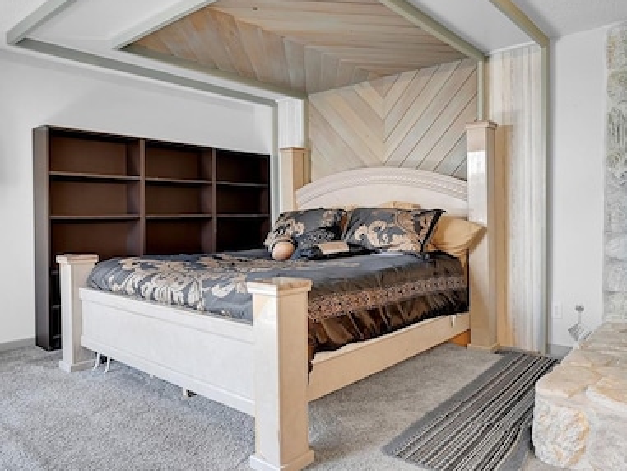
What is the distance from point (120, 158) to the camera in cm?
439

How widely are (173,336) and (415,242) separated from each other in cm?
158

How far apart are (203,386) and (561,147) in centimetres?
276

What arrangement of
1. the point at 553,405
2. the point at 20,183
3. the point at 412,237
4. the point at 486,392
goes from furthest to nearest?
the point at 20,183 > the point at 412,237 > the point at 486,392 > the point at 553,405

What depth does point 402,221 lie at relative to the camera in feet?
10.5

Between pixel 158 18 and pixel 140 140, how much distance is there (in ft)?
4.57

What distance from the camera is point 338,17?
290 cm

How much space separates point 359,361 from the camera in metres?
2.28

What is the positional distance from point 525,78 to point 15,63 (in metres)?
3.88

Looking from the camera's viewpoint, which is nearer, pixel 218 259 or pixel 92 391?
pixel 92 391

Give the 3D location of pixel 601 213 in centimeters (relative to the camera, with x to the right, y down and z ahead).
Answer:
(196, -15, 294)

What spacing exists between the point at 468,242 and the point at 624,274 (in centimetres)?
102

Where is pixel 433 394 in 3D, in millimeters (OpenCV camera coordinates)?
(674, 878, 2530)

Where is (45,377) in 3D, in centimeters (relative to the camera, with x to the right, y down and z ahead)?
(-163, 87, 311)

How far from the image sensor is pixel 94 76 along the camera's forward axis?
423 centimetres

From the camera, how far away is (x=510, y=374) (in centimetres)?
276

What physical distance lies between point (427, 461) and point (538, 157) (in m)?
2.31

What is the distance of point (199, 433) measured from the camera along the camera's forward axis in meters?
2.22

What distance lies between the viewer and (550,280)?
319 centimetres

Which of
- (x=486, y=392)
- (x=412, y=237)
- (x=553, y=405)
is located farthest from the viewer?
(x=412, y=237)

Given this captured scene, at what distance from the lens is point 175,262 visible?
306cm

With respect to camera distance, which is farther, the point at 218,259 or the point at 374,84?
the point at 374,84
